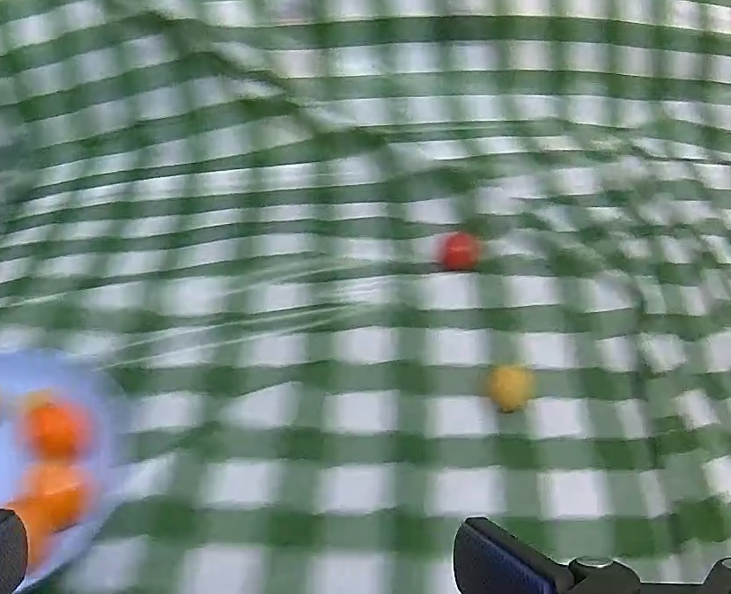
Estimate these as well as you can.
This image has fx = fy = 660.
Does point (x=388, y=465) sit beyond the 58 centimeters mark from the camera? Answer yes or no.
no
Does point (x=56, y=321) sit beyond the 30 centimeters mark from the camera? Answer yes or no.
yes
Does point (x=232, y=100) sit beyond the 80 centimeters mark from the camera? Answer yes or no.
no
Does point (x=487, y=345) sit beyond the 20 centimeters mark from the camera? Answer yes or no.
yes
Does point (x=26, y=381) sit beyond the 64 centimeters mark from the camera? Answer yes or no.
no
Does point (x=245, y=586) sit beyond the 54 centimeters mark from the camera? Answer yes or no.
no
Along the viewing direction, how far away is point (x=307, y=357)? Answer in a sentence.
The distance from the camera to point (x=307, y=357) comes out to 42.0 centimeters.
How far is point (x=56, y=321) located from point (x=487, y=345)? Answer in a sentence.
The 3D distance between point (x=56, y=321) and point (x=487, y=345) comes to 29.6 centimeters.
